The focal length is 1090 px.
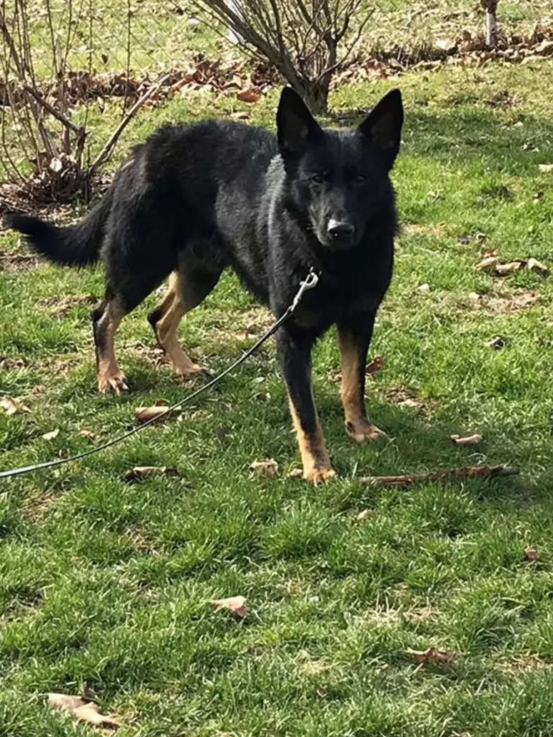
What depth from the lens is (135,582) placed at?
392cm

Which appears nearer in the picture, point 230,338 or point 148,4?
point 230,338

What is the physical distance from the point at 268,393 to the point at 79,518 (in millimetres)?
1367

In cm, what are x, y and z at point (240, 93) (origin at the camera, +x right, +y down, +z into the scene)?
(-33, -255, 1011)

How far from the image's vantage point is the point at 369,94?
990cm

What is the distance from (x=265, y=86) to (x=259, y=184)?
19.1 ft

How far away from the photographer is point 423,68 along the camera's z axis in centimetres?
1068

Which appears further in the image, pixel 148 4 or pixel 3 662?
pixel 148 4

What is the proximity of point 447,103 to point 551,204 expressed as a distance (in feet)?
8.87

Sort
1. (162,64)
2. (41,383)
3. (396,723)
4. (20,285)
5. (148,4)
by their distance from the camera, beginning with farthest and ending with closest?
(148,4)
(162,64)
(20,285)
(41,383)
(396,723)

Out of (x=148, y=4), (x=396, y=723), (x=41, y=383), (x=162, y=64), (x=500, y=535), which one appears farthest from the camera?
(x=148, y=4)

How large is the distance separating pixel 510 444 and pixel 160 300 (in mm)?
2199

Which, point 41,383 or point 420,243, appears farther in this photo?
point 420,243

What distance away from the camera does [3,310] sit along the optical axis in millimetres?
6309

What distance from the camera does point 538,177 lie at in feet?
25.3

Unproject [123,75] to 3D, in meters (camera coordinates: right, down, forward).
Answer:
(-1.49, -2.87, 10.63)

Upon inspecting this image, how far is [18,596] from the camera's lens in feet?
12.6

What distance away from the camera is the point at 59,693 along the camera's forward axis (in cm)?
335

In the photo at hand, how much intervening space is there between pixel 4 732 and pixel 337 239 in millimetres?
2126

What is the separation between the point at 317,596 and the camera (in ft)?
12.5

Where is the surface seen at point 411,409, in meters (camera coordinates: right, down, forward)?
(0.63, 0.19, 5.12)

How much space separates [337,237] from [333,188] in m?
0.24

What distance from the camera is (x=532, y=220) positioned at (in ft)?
22.8
